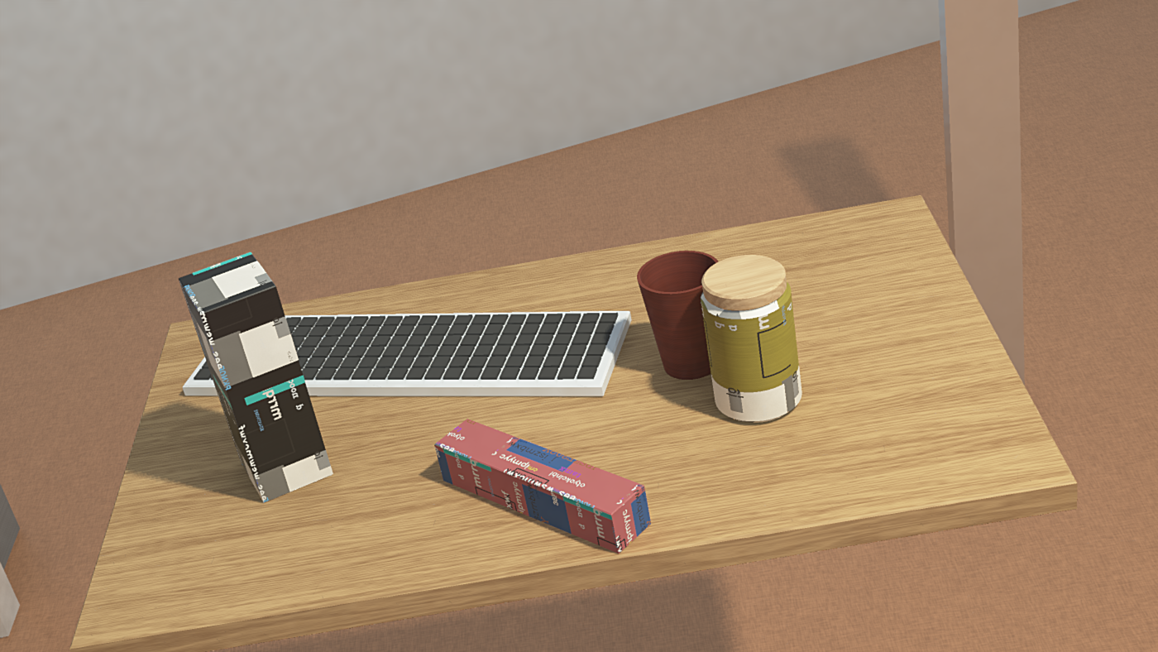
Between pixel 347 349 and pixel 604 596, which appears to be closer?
pixel 347 349

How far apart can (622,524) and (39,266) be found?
2.96 meters

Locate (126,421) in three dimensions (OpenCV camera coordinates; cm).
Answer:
(-95.9, 20.3, 337.9)

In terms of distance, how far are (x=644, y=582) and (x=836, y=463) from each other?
1.39 m

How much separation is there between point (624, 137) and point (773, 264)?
2.83m

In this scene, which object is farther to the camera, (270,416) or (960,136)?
(960,136)

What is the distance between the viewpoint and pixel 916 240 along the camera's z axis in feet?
5.33

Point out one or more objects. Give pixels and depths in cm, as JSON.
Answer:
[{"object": "jar", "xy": [751, 338], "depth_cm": 135.0}, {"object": "box", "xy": [544, 485], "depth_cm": 130.8}]

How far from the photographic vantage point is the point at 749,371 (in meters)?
1.37

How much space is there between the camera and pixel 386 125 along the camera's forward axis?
4.00m

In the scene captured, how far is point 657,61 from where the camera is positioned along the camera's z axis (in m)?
4.14

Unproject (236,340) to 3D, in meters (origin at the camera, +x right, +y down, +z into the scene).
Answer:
(-0.288, 0.012, 1.342)

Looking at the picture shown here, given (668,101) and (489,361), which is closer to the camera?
(489,361)

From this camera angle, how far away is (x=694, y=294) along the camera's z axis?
4.652ft

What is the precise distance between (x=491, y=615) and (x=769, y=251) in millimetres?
1215

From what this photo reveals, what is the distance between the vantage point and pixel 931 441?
1.34 meters

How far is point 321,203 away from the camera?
404.0 cm

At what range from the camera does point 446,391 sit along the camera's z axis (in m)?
1.51
